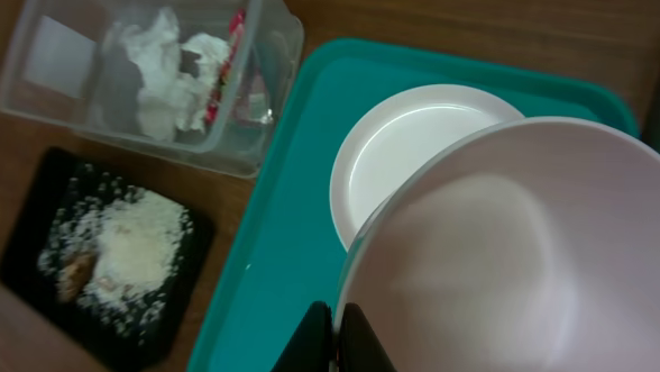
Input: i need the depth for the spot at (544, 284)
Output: approximately 5.4 in
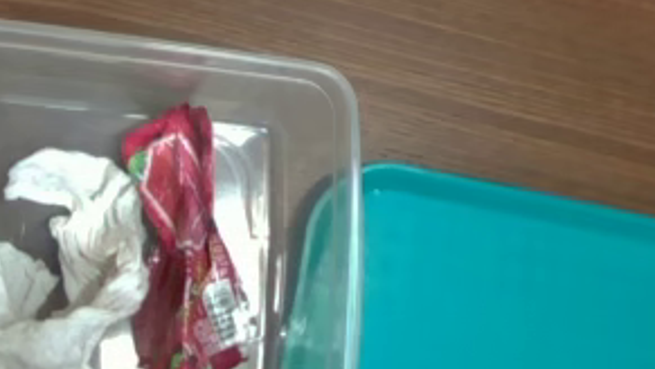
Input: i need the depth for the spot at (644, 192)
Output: approximately 19.1 in
